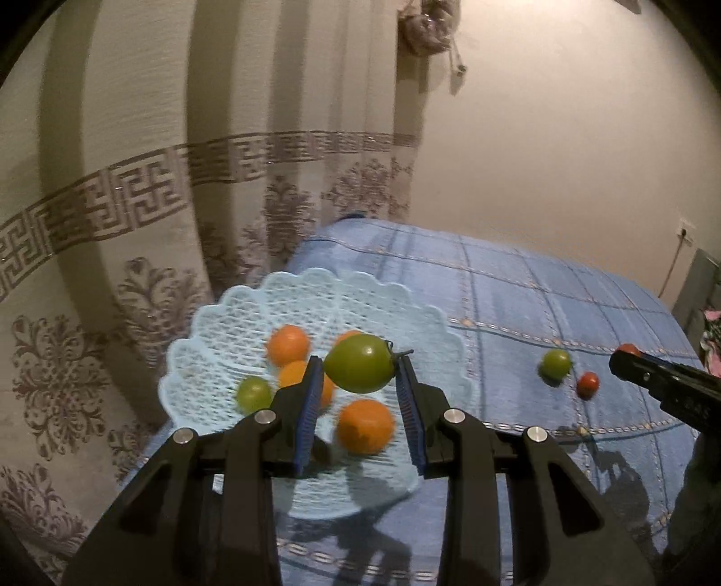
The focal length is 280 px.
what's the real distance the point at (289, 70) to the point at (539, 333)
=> 494 millimeters
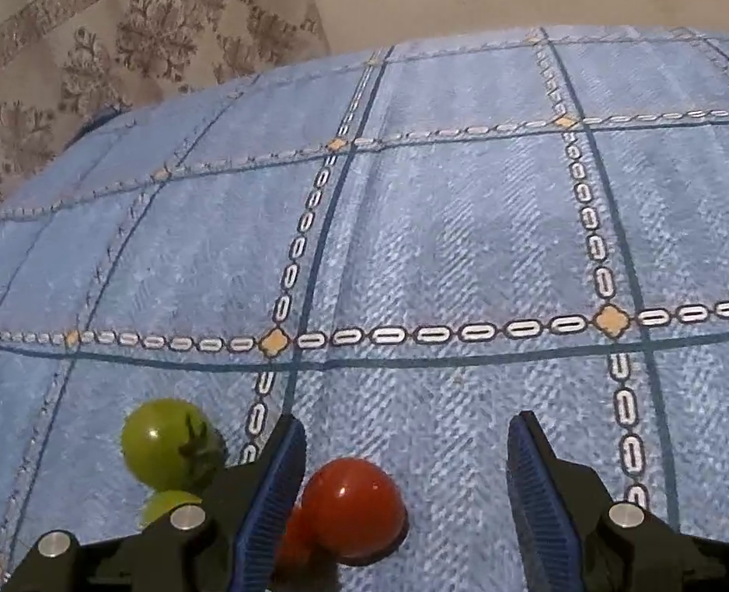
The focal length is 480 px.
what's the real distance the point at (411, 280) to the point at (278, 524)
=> 117 millimeters
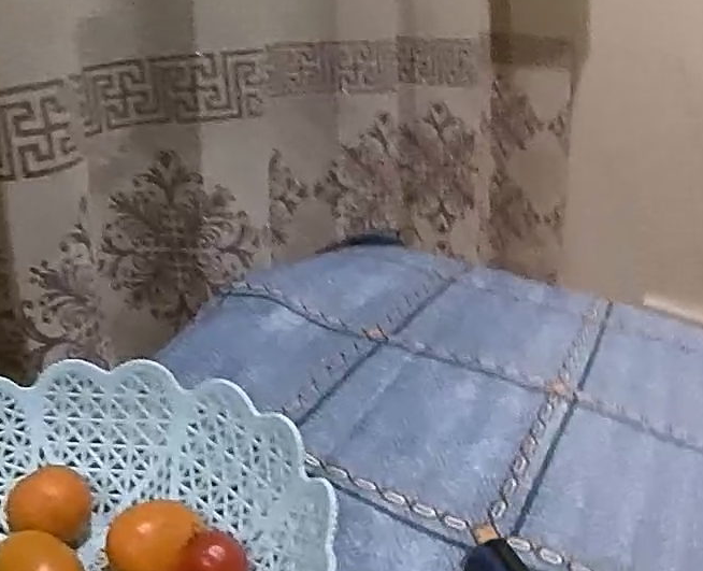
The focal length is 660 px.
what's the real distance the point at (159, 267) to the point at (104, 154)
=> 99 millimeters
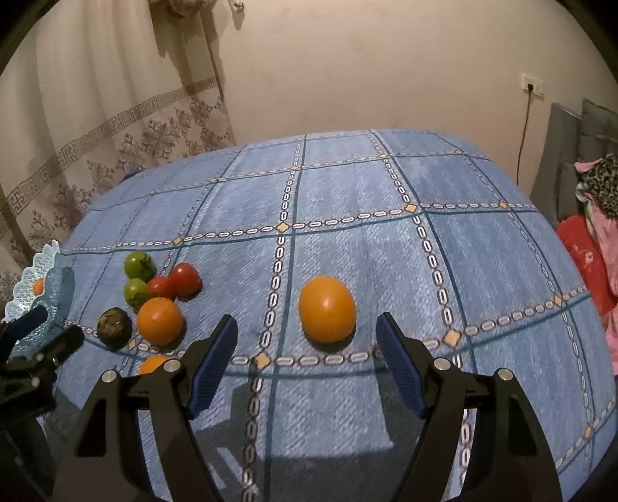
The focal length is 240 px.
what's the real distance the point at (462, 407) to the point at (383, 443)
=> 77 millimeters
